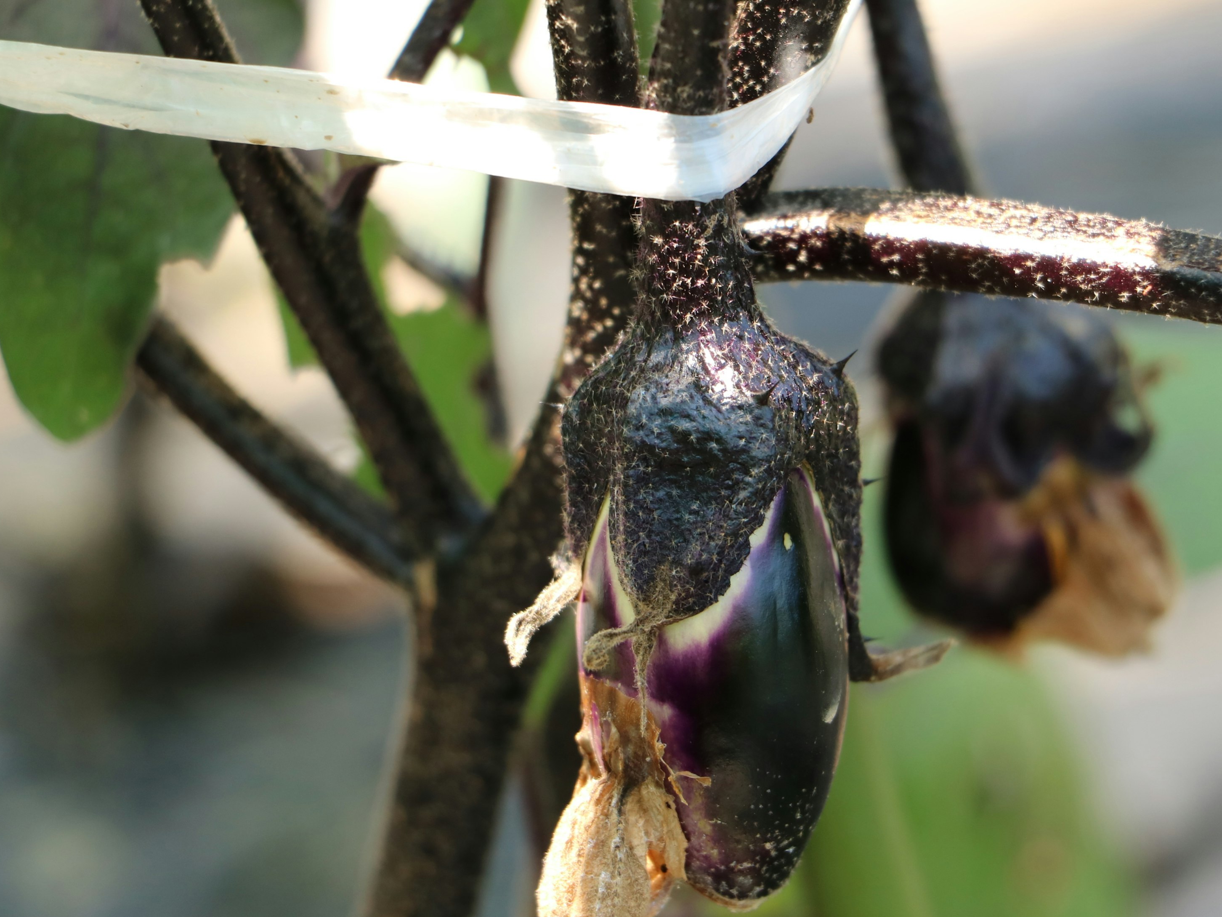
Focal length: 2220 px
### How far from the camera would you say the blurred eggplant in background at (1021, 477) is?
~32.0 cm

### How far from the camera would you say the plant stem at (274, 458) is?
~27.2 cm

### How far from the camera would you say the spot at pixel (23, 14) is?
~26.7 cm

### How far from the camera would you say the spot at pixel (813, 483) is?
~21.7 cm

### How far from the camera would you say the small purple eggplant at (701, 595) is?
~21.2 cm

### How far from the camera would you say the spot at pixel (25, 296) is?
~26.6 cm

